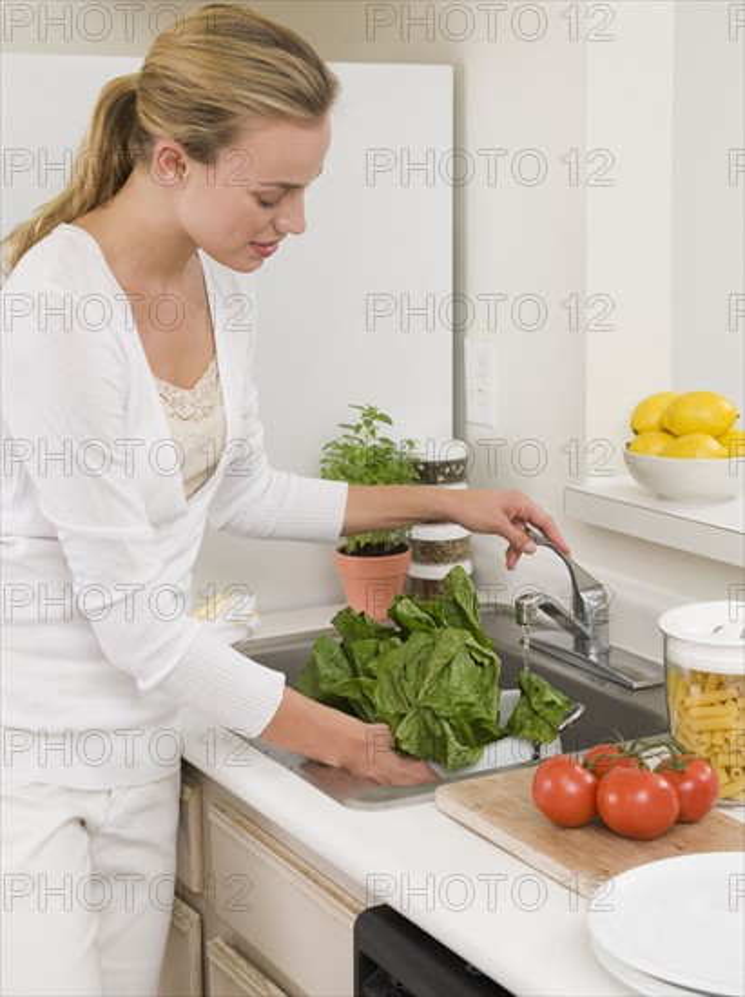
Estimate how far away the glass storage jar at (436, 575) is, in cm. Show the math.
Endpoints: (406, 578), (471, 575)
Real size: about 7.8 cm
Size in the image = sqrt((471 - 406)^2 + (578 - 575)^2) = 65 px
Focal length: about 2440 px
Distance = focal length * real size / size in the image = 2440 * 7.8 / 65 = 292.8 cm
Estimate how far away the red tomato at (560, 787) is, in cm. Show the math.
Endpoints: (565, 755), (565, 828)
Real size: about 6.5 cm
Size in the image = 828 - 755 = 73 px
Distance = focal length * real size / size in the image = 2440 * 6.5 / 73 = 217.3 cm
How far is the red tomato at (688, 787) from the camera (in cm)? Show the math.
Endpoints: (676, 753), (704, 817)
Real size: about 6.3 cm
Size in the image = sqrt((704 - 676)^2 + (817 - 753)^2) = 70 px
Distance = focal length * real size / size in the image = 2440 * 6.3 / 70 = 219.6 cm
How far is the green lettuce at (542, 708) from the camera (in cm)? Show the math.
Endpoints: (536, 674), (513, 737)
Real size: about 6.8 cm
Size in the image = sqrt((536 - 513)^2 + (737 - 674)^2) = 67 px
Distance = focal length * real size / size in the image = 2440 * 6.8 / 67 = 247.6 cm
